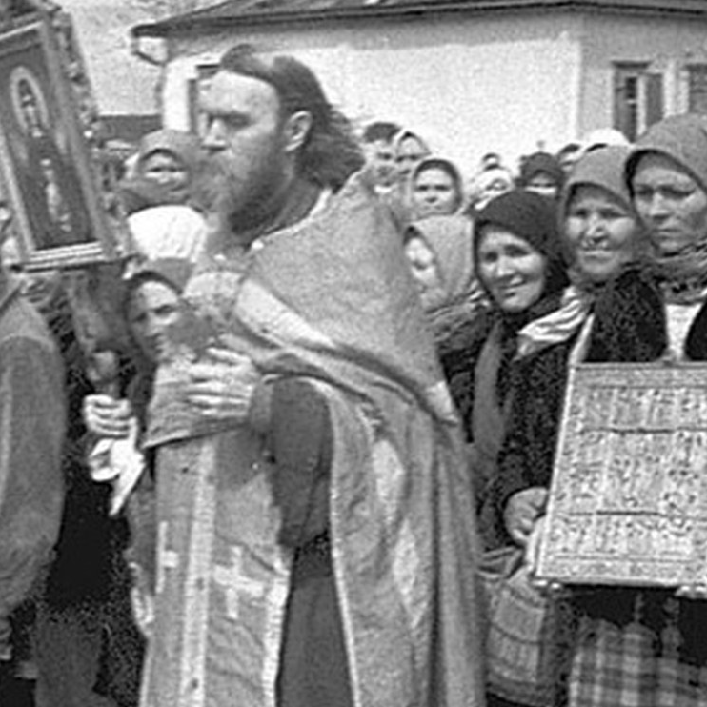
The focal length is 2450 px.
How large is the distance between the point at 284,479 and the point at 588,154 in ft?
4.81

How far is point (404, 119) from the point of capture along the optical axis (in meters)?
35.8

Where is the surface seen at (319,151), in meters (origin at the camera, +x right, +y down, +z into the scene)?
(-0.07, -0.39, 4.74)

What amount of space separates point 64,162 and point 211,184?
32 centimetres

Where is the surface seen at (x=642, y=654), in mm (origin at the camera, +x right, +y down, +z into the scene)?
(578, 601, 4929)

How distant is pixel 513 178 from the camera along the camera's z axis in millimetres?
10529

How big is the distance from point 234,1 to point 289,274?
1397 inches

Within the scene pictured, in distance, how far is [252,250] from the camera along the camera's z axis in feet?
15.6

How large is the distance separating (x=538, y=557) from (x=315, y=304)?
706 millimetres

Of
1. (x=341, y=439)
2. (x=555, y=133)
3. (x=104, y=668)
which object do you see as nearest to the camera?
(x=341, y=439)

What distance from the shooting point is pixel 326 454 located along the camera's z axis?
180 inches

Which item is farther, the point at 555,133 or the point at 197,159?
the point at 555,133

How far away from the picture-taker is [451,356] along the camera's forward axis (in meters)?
6.37

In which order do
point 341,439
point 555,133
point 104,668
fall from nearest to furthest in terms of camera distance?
1. point 341,439
2. point 104,668
3. point 555,133

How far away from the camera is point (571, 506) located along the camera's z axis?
489cm

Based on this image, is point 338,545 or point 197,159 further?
point 197,159

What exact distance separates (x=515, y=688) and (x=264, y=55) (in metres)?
1.45

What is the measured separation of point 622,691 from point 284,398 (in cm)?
98

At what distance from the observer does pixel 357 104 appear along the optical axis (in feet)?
121

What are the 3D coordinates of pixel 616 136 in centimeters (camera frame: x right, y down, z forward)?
(101, -83, 940)

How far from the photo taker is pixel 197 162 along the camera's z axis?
6.49 m

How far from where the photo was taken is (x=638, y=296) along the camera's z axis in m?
4.97

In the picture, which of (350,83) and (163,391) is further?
(350,83)
